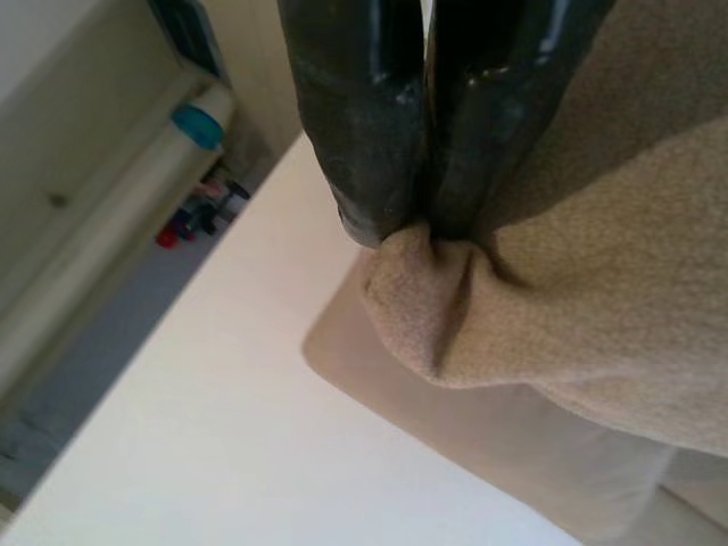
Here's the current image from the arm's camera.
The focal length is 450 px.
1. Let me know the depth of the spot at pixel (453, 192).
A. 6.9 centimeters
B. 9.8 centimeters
A
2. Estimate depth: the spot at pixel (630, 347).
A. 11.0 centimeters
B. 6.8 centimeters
B
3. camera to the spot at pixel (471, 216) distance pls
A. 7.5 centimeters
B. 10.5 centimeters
A
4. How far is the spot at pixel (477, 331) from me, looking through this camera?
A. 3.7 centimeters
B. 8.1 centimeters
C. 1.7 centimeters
B
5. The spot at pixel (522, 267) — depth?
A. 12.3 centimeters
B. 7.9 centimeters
B
